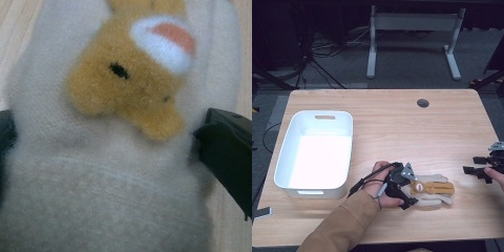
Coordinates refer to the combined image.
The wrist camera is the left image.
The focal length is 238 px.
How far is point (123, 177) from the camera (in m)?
0.074
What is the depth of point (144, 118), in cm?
8.5
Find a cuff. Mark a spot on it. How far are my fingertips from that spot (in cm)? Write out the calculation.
Where the fingertips would meet: at (115, 140), depth ≈ 11.2 cm
Cuff: at (98, 187), depth ≈ 7.1 cm
Ahead = object depth - fingertip depth = 7.1 - 11.2 = -4.1 cm
Right of the fingertips ≈ -0.9 cm
Down from the fingertips ≈ 1.2 cm
Total distance = √(ahead² + right² + down²) = √((-4.1)² + (-0.9)² + 1.2²) = 4.4 cm
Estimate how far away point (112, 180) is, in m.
0.073
